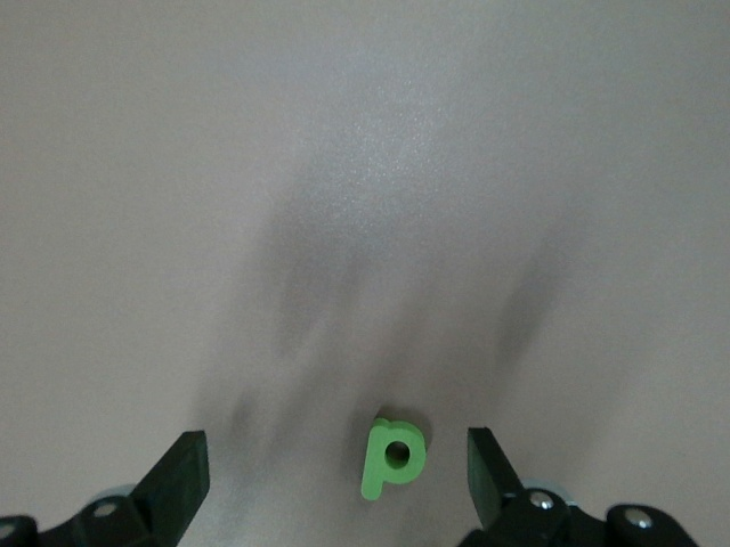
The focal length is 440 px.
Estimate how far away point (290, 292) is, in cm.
18.2
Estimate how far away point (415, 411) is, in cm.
18.4
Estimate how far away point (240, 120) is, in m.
0.178
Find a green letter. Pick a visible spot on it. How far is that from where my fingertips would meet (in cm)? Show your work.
Where the fingertips would meet: at (338, 435), depth ~ 16.4 cm
Green letter: at (396, 443), depth ~ 18.5 cm
Ahead = object depth - fingertip depth = 18.5 - 16.4 = 2.1 cm
Right of the fingertips ~ 2.3 cm
Down from the fingertips ~ 1.1 cm
Distance = sqrt(ahead**2 + right**2 + down**2) = sqrt(2.1**2 + 2.3**2 + 1.1**2) = 3.3 cm
